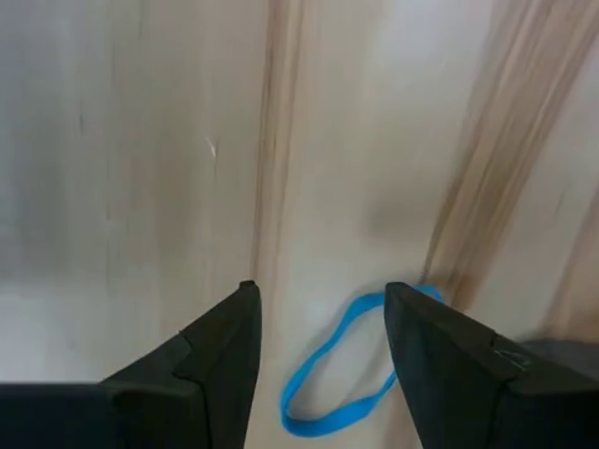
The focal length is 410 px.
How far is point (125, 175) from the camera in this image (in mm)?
122

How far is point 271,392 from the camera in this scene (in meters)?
0.154

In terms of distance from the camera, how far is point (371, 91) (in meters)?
0.112

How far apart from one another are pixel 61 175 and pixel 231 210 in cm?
5.4

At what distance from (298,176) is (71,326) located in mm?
100

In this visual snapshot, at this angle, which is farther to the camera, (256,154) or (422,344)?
(256,154)

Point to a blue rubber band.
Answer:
(348, 366)

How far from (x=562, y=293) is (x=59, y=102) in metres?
0.168

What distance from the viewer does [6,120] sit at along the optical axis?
0.383 feet

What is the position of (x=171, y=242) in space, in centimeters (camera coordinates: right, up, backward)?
(-4.2, -0.6, -13.1)

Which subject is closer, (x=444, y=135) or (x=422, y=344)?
(x=422, y=344)

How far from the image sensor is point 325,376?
15.0 centimetres

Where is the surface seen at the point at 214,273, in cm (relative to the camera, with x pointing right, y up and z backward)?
(-2.9, -1.7, -13.5)

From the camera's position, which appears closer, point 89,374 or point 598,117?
point 598,117

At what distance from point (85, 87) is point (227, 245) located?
62 millimetres

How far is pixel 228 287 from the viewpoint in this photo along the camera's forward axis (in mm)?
136

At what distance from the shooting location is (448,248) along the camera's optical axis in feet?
0.425

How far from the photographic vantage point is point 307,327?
0.142 meters
